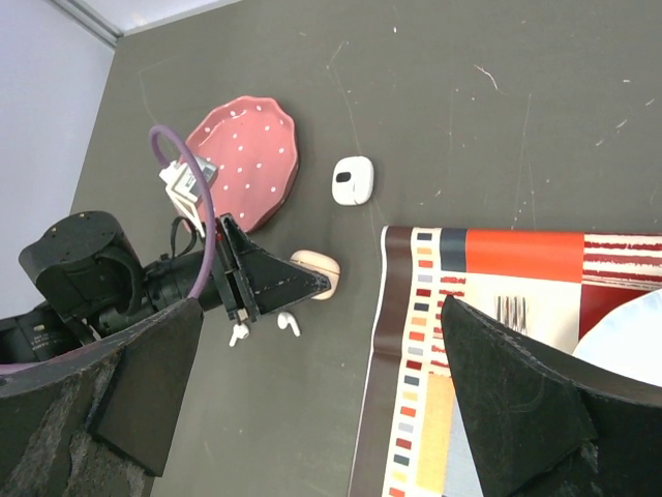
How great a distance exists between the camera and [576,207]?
0.351m

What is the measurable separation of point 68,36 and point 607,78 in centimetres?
85.1

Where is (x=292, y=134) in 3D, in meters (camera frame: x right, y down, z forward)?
(-0.046, -0.140, 0.483)

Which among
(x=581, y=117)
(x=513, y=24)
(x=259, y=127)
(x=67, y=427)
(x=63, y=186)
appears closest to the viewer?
(x=67, y=427)

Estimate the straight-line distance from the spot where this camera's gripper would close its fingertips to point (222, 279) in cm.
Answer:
22.4

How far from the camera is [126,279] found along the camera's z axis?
32.2 centimetres

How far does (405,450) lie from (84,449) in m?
0.338

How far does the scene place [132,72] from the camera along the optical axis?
714 millimetres

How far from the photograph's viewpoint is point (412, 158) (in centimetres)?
43.1

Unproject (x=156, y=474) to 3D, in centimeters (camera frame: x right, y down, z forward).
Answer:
(-4.9, 6.2, 11.2)

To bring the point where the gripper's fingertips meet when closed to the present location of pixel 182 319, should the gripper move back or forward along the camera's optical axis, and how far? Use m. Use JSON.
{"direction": "back", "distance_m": 0.018}

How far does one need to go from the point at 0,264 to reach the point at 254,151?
47.6 cm

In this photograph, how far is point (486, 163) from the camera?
15.56 inches

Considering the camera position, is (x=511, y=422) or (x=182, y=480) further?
(x=182, y=480)

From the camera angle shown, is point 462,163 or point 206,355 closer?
point 462,163

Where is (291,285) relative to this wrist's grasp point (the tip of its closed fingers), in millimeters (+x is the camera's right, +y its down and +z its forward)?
(-34, 11, 233)

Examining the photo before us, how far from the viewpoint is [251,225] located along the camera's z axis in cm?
47.7

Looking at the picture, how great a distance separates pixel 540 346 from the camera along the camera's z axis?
9.9 cm

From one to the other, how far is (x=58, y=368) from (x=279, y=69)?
21.31 inches

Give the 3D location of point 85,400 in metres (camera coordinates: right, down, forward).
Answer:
(-0.048, 0.029, 0.078)

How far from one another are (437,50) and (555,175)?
19.8cm

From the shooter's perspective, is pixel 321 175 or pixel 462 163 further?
pixel 321 175

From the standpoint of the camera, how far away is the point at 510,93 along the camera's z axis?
1.318 feet

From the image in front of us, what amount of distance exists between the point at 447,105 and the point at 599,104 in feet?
0.454

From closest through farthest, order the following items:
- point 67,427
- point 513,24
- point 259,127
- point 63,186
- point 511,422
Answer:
point 67,427
point 511,422
point 513,24
point 259,127
point 63,186

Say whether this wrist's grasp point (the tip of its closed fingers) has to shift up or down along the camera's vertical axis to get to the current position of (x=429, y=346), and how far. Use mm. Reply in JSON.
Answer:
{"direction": "down", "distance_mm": 66}

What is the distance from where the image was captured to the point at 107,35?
77.8 cm
